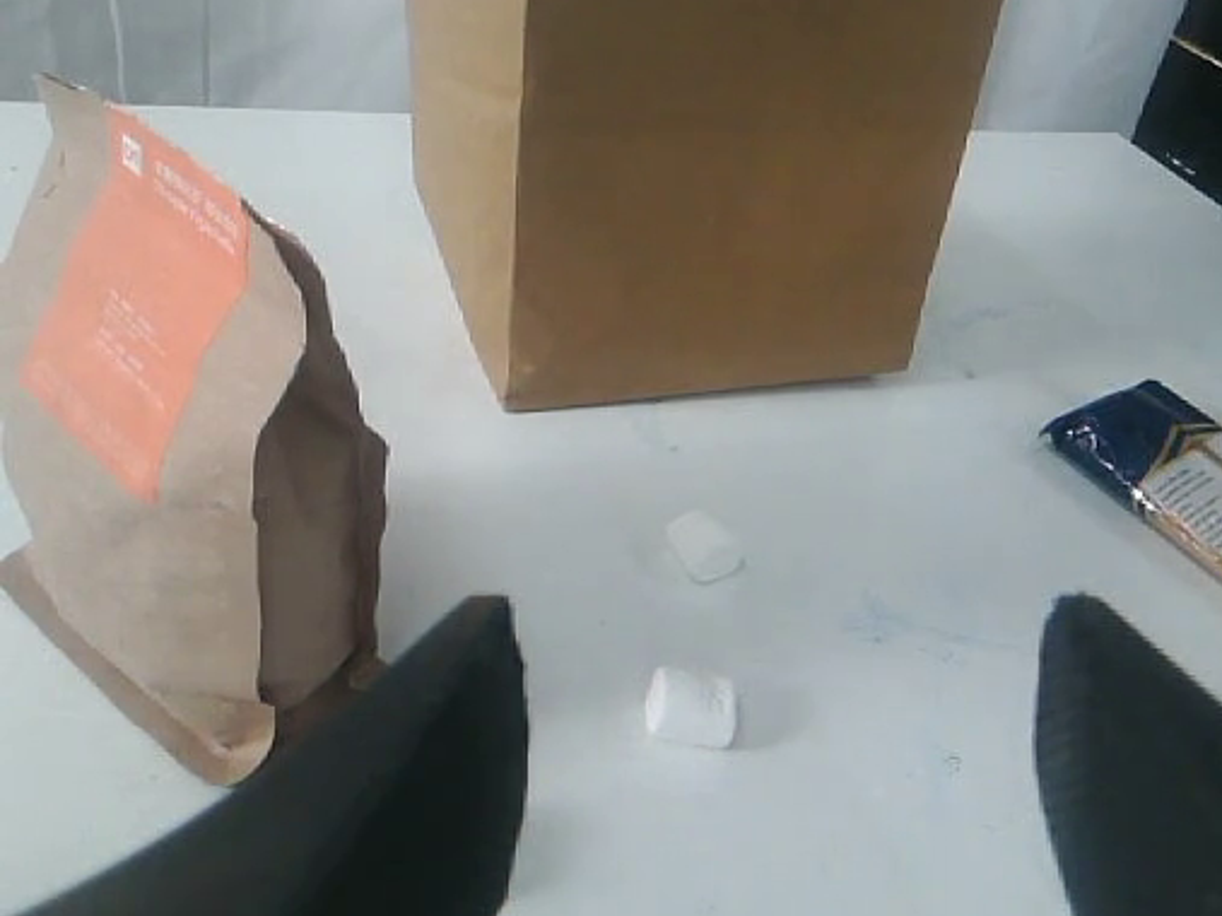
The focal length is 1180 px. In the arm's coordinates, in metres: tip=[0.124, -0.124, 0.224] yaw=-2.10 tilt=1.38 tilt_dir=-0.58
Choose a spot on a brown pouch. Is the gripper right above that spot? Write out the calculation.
Brown pouch: pixel (179, 456)
Going straight down, the gripper lands: below the image
Error right in the image ≈ -0.122 m
Error up in the image ≈ 0.156 m
Image right, in the arm's axes = (cos(yaw), sin(yaw)) = (cos(-2.10), sin(-2.10)) = (-0.505, -0.863)
Image up, in the arm's axes = (-sin(yaw), cos(yaw)) = (0.863, -0.505)
Move = error right × image right + error up × image up = -0.122 × (-0.505, -0.863) + 0.156 × (0.863, -0.505) = (0.196, 0.027) m
Target = tip + move = (0.124, -0.124) + (0.196, 0.027) = (0.320, -0.097) m
Distance to move = √(0.196² + 0.027²) = 0.198 m
Lined up (within 0.02 m)? 0.198 ≥ 0.02, so no
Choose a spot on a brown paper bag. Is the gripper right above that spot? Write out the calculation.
Brown paper bag: pixel (712, 92)
Going straight down, the gripper lands: below the image
Error right in the image ≈ -0.007 m
Error up in the image ≈ 0.373 m
Image right, in the arm's axes = (cos(yaw), sin(yaw)) = (cos(-2.10), sin(-2.10)) = (-0.505, -0.863)
Image up, in the arm's axes = (-sin(yaw), cos(yaw)) = (0.863, -0.505)
Move = error right × image right + error up × image up = -0.007 × (-0.505, -0.863) + 0.373 × (0.863, -0.505) = (0.325, -0.182) m
Target = tip + move = (0.124, -0.124) + (0.325, -0.182) = (0.449, -0.306) m
Distance to move = √(0.325² + (-0.182)²) = 0.372 m
Lined up (within 0.02 m)? 0.372 ≥ 0.02, so no
